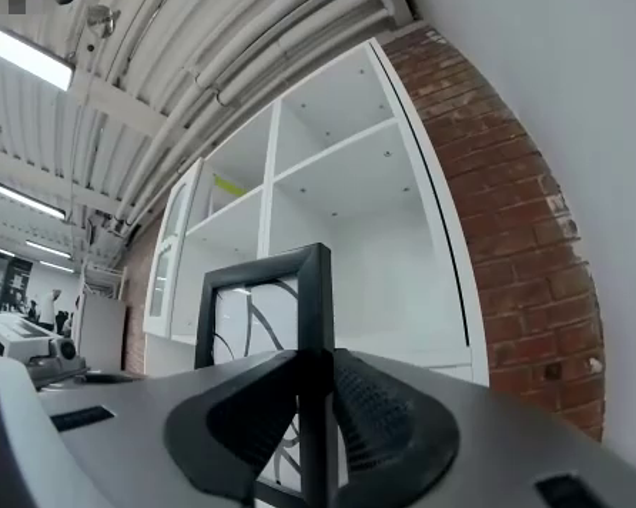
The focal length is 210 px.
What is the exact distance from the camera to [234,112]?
1128 millimetres

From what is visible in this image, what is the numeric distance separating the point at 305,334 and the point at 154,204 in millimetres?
2642

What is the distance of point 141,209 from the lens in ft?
6.33

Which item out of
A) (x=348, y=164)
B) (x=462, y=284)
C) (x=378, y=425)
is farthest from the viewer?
(x=348, y=164)

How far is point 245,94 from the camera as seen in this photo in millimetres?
1041

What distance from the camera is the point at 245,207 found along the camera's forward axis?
0.49 metres

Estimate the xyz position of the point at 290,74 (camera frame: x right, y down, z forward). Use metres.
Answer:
(-0.148, -0.955, 0.932)

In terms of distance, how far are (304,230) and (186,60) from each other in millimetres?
1595

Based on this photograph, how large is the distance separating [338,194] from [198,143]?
142.8 cm

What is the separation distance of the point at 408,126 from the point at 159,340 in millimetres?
1024

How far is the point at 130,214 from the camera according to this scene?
202.2 cm

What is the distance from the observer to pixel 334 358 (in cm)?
10.5

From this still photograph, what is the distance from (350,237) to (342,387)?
477 mm

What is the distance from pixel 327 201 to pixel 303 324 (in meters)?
0.40

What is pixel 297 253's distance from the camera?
0.13m

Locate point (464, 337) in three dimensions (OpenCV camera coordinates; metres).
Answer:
(0.138, 0.081, 0.176)

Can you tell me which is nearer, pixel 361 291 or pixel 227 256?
pixel 361 291

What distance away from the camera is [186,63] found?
1.00m

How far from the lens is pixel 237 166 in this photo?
0.76 m

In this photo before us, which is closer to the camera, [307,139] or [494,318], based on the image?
[494,318]

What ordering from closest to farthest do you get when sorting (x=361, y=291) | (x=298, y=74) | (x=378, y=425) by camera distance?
(x=378, y=425)
(x=361, y=291)
(x=298, y=74)

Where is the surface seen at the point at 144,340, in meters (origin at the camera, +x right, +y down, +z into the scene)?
(-1.481, 0.761, 1.493)

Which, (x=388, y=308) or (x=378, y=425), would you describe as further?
(x=388, y=308)
